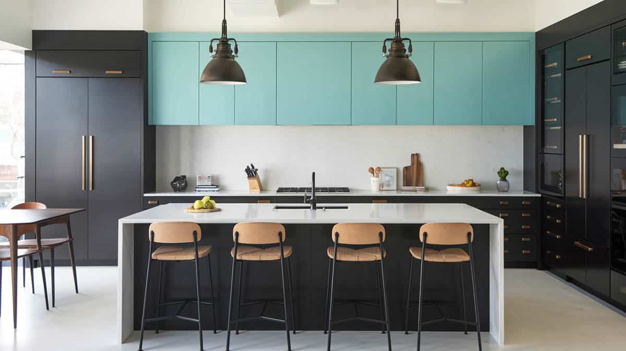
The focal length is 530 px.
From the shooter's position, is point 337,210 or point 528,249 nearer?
point 337,210

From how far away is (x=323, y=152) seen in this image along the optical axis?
6.86 metres

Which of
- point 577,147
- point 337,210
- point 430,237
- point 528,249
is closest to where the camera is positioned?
point 430,237

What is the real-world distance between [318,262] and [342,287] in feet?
0.90

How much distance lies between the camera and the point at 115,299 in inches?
198

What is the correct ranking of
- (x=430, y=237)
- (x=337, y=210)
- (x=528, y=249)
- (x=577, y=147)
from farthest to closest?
(x=528, y=249) → (x=577, y=147) → (x=337, y=210) → (x=430, y=237)

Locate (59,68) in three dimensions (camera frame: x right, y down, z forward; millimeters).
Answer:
(-2979, -1264, 6234)

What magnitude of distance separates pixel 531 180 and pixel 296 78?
314 centimetres

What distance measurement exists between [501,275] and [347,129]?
3.39 m

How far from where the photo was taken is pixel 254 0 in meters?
5.86

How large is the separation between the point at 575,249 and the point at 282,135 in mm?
3628

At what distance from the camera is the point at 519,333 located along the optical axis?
4.10 metres

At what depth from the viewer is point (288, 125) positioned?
683cm

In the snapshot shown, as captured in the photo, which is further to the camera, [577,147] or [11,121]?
[11,121]

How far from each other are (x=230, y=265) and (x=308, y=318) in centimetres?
74

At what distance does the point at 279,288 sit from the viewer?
419 centimetres

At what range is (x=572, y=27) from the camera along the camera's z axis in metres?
5.43

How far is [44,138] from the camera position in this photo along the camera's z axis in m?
6.27

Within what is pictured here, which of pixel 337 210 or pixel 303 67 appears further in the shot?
pixel 303 67

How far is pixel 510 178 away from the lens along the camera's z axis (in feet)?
22.5

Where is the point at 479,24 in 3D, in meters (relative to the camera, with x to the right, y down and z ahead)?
(2.08, -1.88, 6.62)

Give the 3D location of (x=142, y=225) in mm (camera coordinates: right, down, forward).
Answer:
(-1352, 392, 4195)

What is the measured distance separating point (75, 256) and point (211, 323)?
2926 mm
